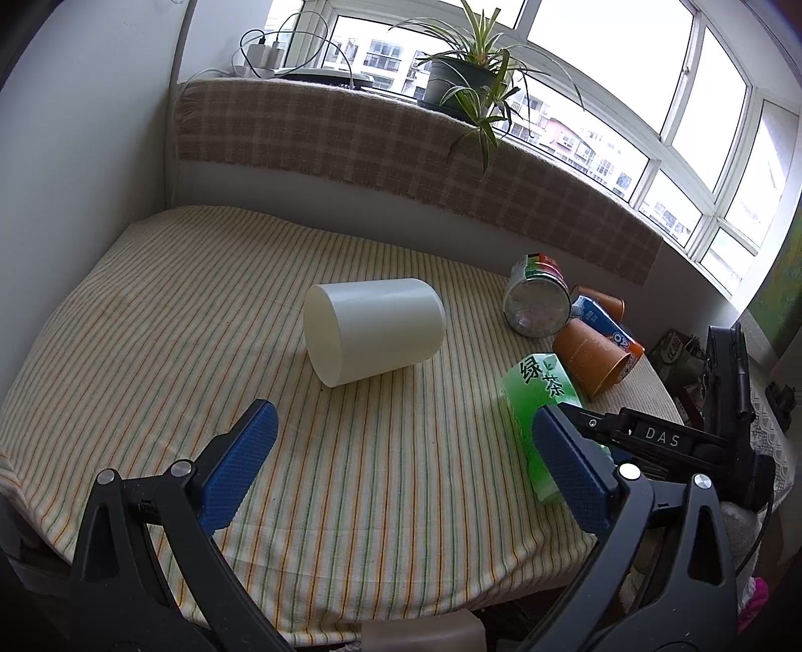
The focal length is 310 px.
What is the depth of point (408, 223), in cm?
45.1
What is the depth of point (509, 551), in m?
0.159
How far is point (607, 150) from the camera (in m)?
1.018
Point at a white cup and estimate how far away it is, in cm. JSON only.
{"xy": [374, 331], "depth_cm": 19.8}
